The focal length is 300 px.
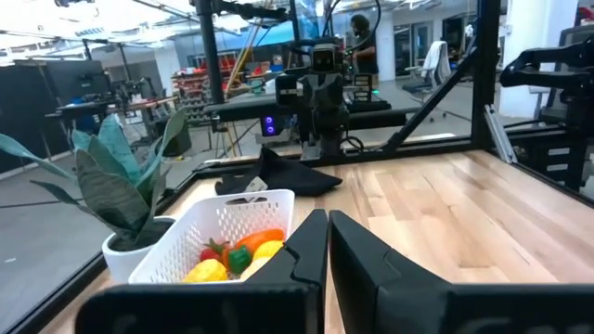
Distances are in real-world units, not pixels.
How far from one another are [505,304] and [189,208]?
0.466 metres

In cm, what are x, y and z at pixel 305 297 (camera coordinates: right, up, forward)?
(0.1, -1.5, 3.5)

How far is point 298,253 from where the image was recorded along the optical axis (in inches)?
2.80

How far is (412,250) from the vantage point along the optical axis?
50.0cm

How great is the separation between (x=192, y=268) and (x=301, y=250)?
1.307 ft

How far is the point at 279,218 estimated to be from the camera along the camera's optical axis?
488mm

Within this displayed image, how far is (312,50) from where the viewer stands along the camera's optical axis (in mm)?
613

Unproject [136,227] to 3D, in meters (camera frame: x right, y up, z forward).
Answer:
(-0.236, -0.084, 0.435)

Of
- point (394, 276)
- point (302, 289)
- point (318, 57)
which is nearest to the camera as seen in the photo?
point (302, 289)

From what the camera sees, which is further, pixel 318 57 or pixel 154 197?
pixel 318 57

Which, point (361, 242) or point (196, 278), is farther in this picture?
point (196, 278)

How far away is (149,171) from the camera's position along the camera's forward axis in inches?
16.65

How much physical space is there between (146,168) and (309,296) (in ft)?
1.521

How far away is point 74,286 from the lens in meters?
0.471

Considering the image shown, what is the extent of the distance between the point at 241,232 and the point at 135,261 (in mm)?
157

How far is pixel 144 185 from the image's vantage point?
1.367ft

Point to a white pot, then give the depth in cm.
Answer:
(130, 255), 41.2 cm

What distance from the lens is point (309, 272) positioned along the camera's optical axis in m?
0.063
